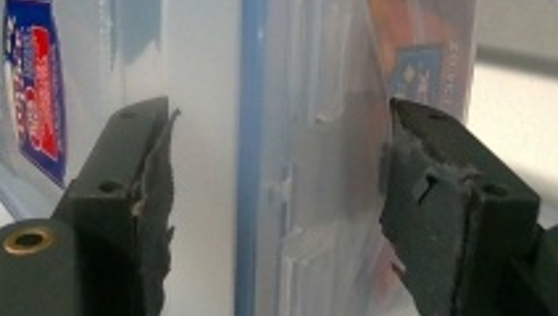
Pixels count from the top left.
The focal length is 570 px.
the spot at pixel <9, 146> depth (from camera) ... 8.9 inches.
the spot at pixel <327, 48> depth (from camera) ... 3.5 inches.
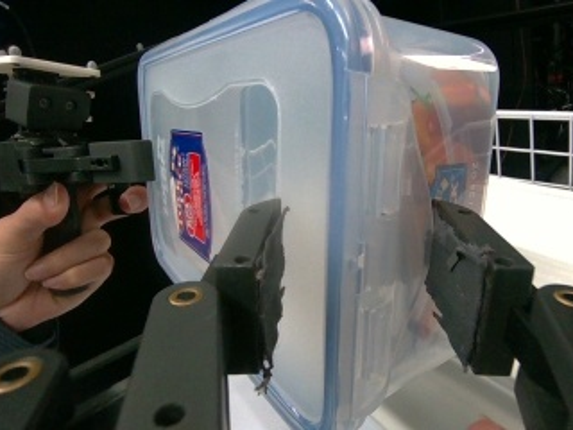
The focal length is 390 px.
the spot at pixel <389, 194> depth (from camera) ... 3.4 inches.
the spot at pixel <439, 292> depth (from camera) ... 3.6 inches.
